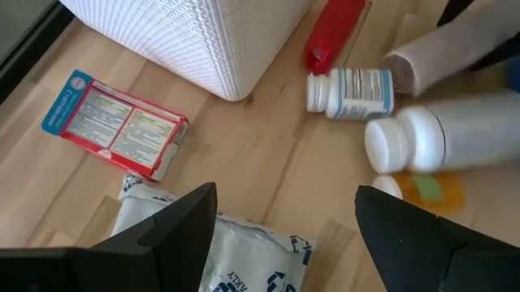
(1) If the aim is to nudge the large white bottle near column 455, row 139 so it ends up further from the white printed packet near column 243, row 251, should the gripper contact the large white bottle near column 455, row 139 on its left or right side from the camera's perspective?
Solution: left
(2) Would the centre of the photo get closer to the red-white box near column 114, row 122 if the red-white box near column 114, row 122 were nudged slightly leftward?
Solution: no
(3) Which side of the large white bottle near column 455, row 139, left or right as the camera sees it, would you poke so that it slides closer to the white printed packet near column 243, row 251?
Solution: right
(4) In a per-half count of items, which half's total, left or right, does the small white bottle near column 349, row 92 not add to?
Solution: left
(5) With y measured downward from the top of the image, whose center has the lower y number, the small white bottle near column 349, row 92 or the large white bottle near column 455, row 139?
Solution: the small white bottle
